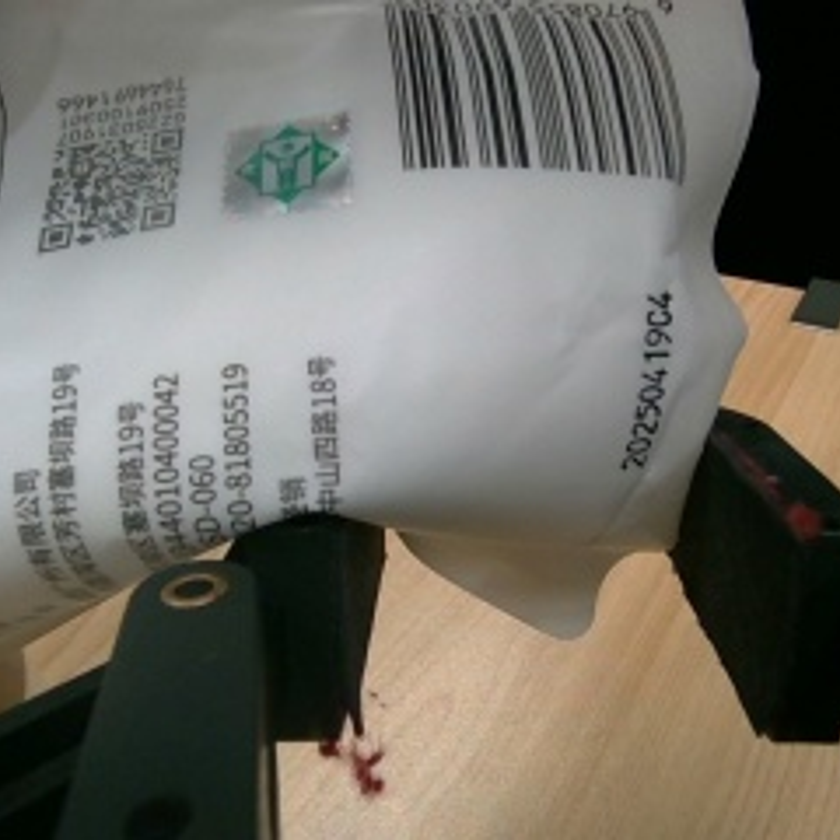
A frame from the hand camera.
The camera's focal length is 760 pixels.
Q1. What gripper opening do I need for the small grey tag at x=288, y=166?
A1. 1.2 cm

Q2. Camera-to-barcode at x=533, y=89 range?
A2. 7.4 cm

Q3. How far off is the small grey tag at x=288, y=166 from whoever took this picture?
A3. 7.2 cm

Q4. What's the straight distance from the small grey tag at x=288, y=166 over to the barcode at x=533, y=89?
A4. 2.5 cm

